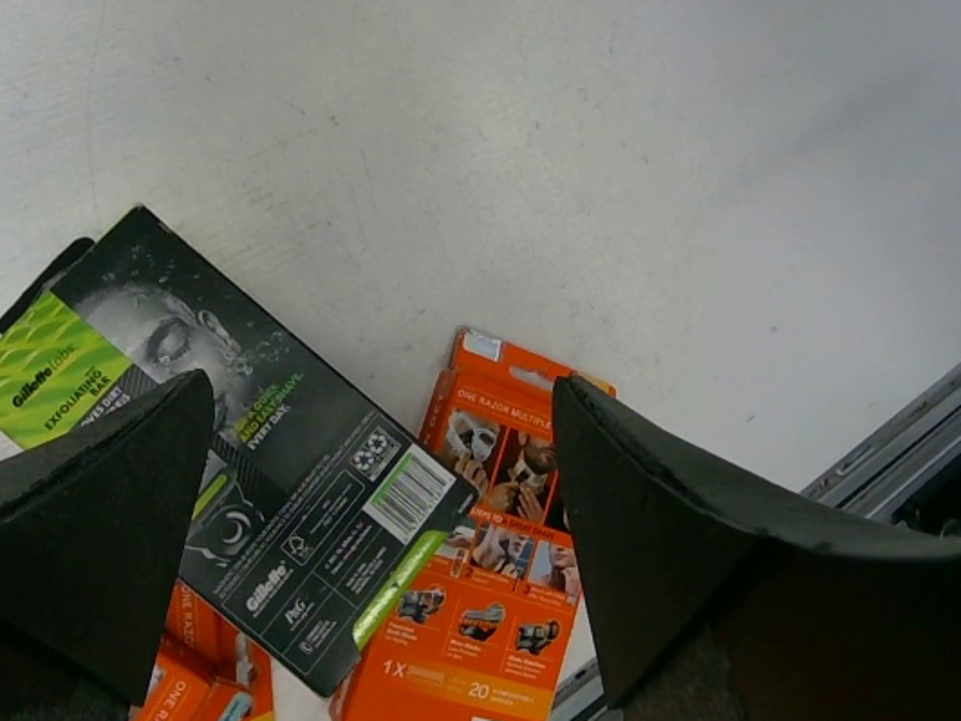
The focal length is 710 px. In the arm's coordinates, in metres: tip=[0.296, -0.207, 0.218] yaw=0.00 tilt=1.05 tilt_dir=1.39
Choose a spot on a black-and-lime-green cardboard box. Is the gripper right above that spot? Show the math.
Black-and-lime-green cardboard box: at (326, 505)
Going straight down, the gripper lands at: (295, 393)
Gap right in the image ≈ 0.012 m
Gap up in the image ≈ -0.042 m
Image right, in the arm's axes = (cos(yaw), sin(yaw)) = (cos(0.00), sin(0.00)) = (1.000, 0.000)
Image up, in the arm's axes = (-sin(yaw), cos(yaw)) = (0.000, 1.000)
Move = gap right · image right + gap up · image up = 0.012 · (1.000, 0.000) + (-0.042) · (0.000, 1.000) = (0.012, -0.042) m
New position = tip + move = (0.296, -0.207) + (0.012, -0.042) = (0.308, -0.249) m
Distance to move = √(0.012² + (-0.042)²) = 0.044 m
Lined up (within 0.02 m)? 0.044 ≥ 0.02, so no
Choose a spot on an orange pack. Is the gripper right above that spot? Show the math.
Orange pack: at (466, 656)
Going straight down, the gripper lands at: (295, 393)
Gap right in the image ≈ 0.090 m
Gap up in the image ≈ -0.121 m
Image right, in the arm's axes = (cos(yaw), sin(yaw)) = (cos(0.00), sin(0.00)) = (1.000, 0.000)
Image up, in the arm's axes = (-sin(yaw), cos(yaw)) = (0.000, 1.000)
Move = gap right · image right + gap up · image up = 0.090 · (1.000, 0.000) + (-0.121) · (0.000, 1.000) = (0.090, -0.121) m
New position = tip + move = (0.296, -0.207) + (0.090, -0.121) = (0.386, -0.328) m
Distance to move = √(0.090² + (-0.121)²) = 0.151 m
Lined up (within 0.02 m)? 0.151 ≥ 0.02, so no
